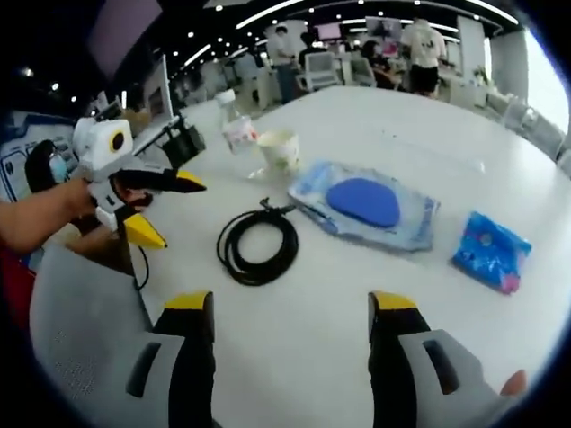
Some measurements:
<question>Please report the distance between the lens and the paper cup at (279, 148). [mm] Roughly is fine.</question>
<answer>Depth: 282 mm.</answer>
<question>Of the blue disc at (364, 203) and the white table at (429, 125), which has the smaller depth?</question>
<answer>The blue disc.</answer>
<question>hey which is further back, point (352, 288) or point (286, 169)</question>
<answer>The farther one is point (286, 169).</answer>
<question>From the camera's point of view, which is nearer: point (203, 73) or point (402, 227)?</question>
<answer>Point (402, 227) is the nearer one.</answer>
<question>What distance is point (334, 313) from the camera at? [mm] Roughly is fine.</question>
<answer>Point (334, 313) sits about 169 mm away.</answer>
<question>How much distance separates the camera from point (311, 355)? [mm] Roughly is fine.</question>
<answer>144 mm or so.</answer>
